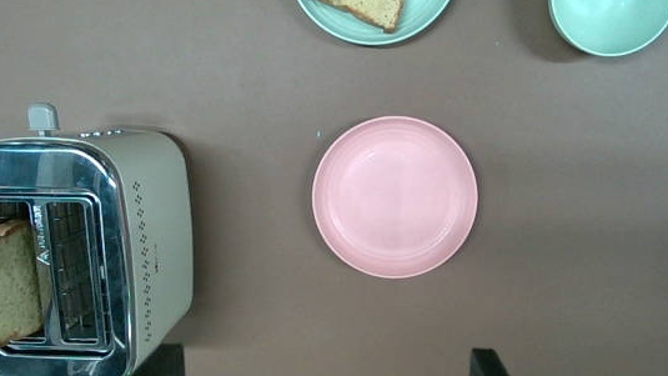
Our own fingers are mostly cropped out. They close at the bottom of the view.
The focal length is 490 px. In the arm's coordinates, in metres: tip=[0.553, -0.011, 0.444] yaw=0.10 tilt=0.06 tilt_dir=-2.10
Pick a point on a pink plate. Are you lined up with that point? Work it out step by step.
Pink plate: pixel (396, 196)
Going straight down, the gripper lands at: (363, 192)
Offset right in the picture ≈ 0.040 m
Offset up in the picture ≈ -0.007 m
Picture right, in the arm's axes = (cos(yaw), sin(yaw)) = (cos(0.10), sin(0.10)) = (0.995, 0.100)
Picture up, in the arm's axes = (-sin(yaw), cos(yaw)) = (-0.100, 0.995)
Move = offset right × picture right + offset up × picture up = 0.040 × (0.995, 0.100) + (-0.007) × (-0.100, 0.995) = (0.041, -0.003) m
Target = tip + move = (0.553, -0.011) + (0.041, -0.003) = (0.594, -0.014) m
Length of the move = √(0.041² + (-0.003)²) = 0.041 m
Lined up (within 0.02 m)? 0.041 ≥ 0.02, so no
